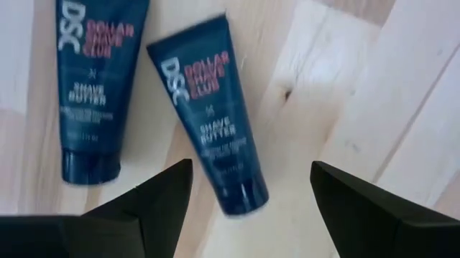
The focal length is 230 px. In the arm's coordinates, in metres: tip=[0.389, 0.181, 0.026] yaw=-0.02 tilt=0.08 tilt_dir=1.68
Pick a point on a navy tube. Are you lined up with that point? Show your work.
Navy tube: at (192, 56)
Where the gripper would land: (250, 157)
Offset right in the picture ≈ -0.029 m
Offset up in the picture ≈ 0.050 m
Picture right, in the arm's axes = (cos(yaw), sin(yaw)) = (cos(-0.02), sin(-0.02)) = (1.000, -0.020)
Picture up, in the arm's axes = (-sin(yaw), cos(yaw)) = (0.020, 1.000)
Move = offset right · picture right + offset up · picture up = -0.029 · (1.000, -0.020) + 0.050 · (0.020, 1.000) = (-0.028, 0.051) m
Goal = tip + move = (0.389, 0.181) + (-0.028, 0.051) = (0.361, 0.232) m
Length of the move = √((-0.028)² + 0.051²) = 0.058 m
Lined up (within 0.02 m)? 0.058 ≥ 0.02, so no
